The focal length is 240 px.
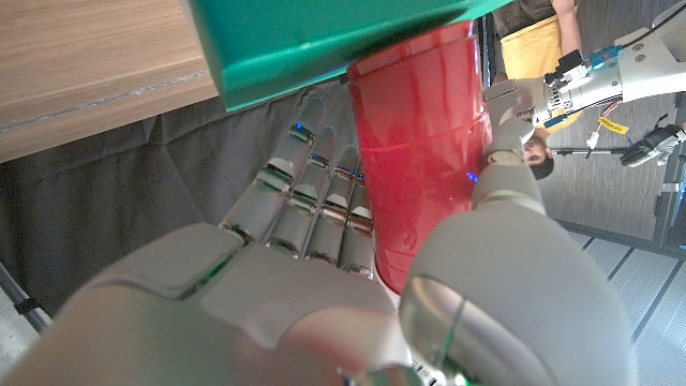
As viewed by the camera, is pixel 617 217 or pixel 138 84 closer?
pixel 138 84

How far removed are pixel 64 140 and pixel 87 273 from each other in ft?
0.931

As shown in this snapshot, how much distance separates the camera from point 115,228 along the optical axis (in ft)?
1.831

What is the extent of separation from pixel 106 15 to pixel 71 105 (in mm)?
222

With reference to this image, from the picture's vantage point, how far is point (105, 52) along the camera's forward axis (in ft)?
0.679

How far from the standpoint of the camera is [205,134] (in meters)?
0.608

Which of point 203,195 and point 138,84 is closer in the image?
point 138,84

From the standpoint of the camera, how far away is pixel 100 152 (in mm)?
520

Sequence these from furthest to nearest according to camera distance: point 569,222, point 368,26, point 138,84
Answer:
point 569,222
point 138,84
point 368,26

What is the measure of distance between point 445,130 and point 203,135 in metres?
0.670

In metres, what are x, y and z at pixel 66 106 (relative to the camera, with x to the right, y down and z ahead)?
(-0.347, -0.108, 0.295)

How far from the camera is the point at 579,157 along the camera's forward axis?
1741 mm

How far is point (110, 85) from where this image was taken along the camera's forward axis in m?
0.282

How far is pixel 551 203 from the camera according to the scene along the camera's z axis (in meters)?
2.038

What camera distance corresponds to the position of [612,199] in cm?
168.9

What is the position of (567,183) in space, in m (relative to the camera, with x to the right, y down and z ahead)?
(1.731, -0.128, 1.873)

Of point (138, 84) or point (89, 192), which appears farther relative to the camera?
point (89, 192)

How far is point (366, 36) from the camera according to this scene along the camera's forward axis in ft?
0.257

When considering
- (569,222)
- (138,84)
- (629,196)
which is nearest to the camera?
(138,84)

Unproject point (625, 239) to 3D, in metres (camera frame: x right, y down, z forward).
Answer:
(1.999, 0.254, 1.714)

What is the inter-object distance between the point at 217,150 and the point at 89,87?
0.367 m

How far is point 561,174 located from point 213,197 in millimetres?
2410

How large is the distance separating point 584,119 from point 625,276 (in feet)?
3.230
